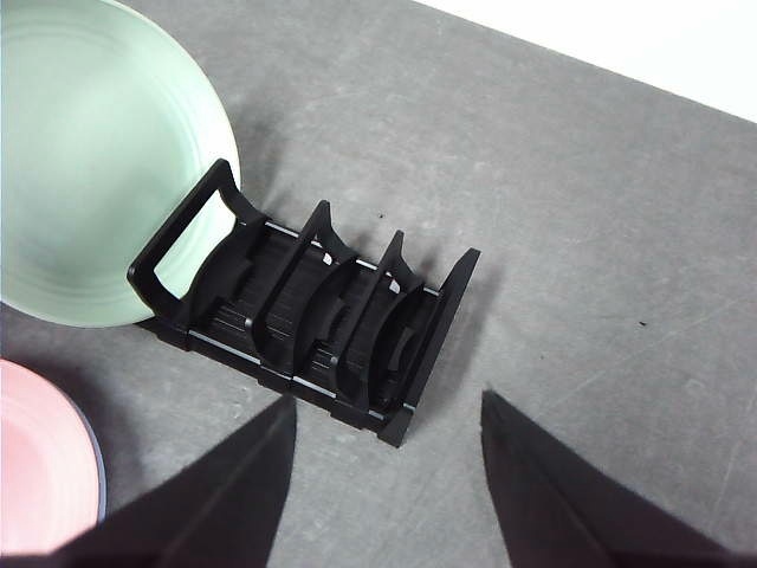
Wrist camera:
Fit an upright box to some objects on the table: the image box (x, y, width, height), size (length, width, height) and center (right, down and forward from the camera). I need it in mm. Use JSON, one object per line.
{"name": "black dish rack", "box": [128, 160, 351, 286], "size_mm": [186, 114, 77], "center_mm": [-47, 11, 359]}

